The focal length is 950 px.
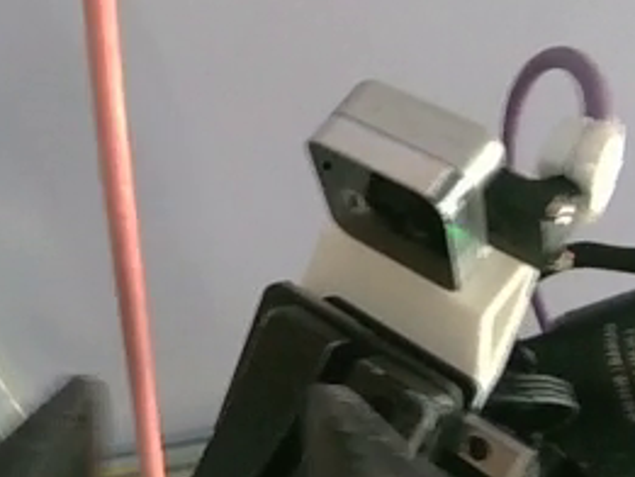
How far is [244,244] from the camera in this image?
751 millimetres

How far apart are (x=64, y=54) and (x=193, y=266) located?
0.660ft

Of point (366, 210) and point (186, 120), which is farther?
point (186, 120)

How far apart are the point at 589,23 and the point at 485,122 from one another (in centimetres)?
9.4

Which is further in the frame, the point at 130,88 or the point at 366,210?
the point at 130,88

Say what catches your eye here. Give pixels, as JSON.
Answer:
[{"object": "hanger wire", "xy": [115, 159]}]

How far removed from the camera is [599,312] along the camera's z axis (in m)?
0.296

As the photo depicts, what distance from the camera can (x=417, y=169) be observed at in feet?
0.720

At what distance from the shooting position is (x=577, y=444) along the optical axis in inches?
11.34

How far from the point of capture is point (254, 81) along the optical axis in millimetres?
666

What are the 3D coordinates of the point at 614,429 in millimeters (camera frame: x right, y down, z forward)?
(85, 55, 281)

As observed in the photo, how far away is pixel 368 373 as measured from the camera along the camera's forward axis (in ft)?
0.757

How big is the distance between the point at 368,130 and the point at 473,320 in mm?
53

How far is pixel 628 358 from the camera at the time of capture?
280 mm

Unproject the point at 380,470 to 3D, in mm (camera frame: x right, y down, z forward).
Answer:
(7, 25, 103)

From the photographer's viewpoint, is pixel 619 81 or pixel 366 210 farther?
pixel 619 81

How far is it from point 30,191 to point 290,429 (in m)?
0.549

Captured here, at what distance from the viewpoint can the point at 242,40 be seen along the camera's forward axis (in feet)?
2.125
